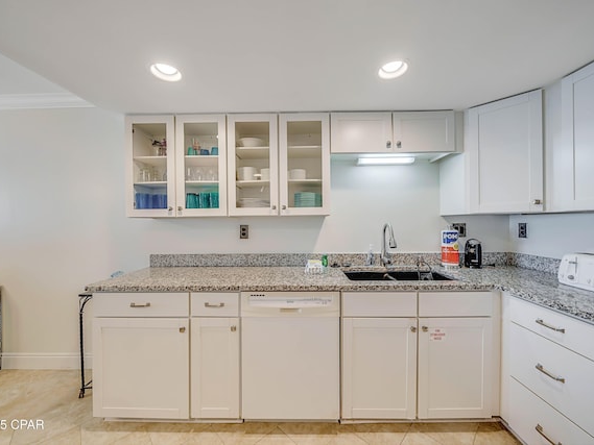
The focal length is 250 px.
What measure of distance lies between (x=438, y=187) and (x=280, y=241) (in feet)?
4.88

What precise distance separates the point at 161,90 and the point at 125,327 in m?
1.52

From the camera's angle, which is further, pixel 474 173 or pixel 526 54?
pixel 474 173

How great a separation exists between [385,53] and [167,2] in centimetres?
100

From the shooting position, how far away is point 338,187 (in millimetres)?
2234

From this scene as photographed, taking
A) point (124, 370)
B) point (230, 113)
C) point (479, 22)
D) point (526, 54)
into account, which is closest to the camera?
point (479, 22)

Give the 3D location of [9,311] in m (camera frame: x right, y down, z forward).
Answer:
(-2.58, 0.80, 2.33)

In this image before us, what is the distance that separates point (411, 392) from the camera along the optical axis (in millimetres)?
1525

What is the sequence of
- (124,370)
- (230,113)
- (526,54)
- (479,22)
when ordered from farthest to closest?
(230,113) → (124,370) → (526,54) → (479,22)

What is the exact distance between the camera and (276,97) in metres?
1.73

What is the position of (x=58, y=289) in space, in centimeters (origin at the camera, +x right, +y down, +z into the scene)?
(-214, 60, 233)

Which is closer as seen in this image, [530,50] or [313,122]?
[530,50]

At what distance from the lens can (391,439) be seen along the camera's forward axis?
1.49m

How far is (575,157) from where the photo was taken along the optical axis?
4.60 feet

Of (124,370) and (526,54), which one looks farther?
(124,370)

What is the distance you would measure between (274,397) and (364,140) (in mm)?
1867

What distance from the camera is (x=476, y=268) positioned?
6.55 ft

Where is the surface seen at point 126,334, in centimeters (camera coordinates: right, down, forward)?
(-105, 69, 158)

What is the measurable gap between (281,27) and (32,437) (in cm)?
271

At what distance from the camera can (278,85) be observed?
1.59 meters

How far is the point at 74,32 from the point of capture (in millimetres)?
1177

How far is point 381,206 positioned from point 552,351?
4.50ft

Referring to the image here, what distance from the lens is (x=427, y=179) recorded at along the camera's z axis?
7.25 feet
